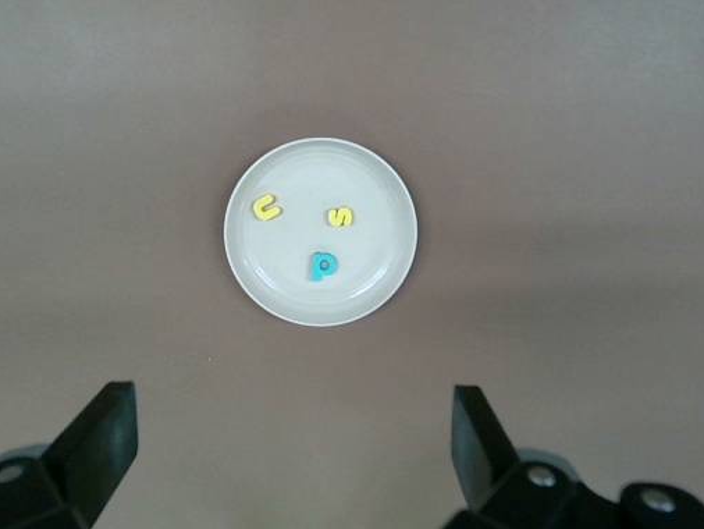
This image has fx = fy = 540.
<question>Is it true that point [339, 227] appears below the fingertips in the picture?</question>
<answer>no</answer>
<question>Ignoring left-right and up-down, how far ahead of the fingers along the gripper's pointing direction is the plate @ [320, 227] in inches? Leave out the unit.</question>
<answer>16.0</answer>
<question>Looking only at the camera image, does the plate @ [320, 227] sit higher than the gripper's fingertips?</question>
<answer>yes</answer>
